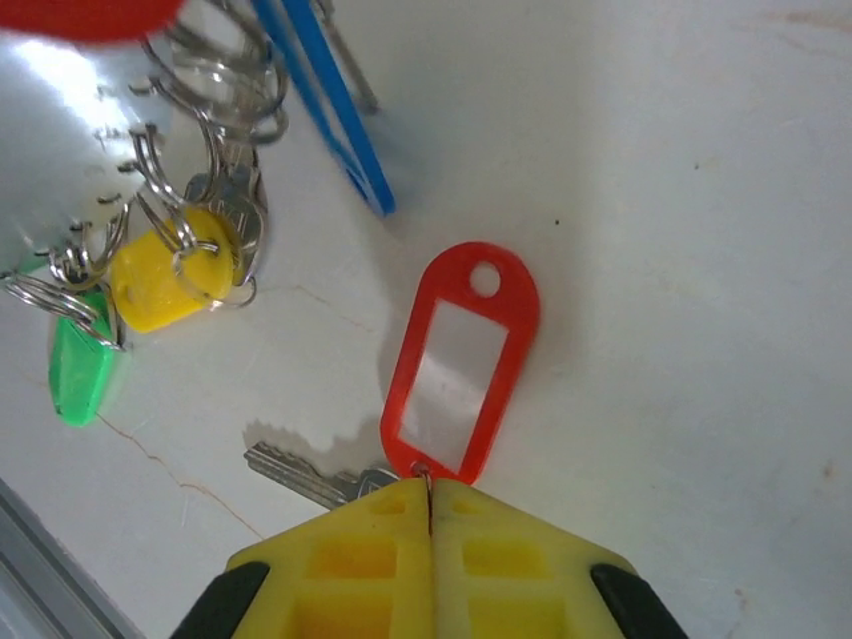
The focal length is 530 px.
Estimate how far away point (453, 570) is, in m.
0.06
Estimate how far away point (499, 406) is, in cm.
9.1
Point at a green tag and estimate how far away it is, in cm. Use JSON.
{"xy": [81, 360], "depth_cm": 14.4}
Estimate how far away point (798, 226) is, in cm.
6.8
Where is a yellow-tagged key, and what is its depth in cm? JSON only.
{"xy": [152, 298], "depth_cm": 12.1}
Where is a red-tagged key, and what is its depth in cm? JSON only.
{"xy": [513, 306], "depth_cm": 8.7}
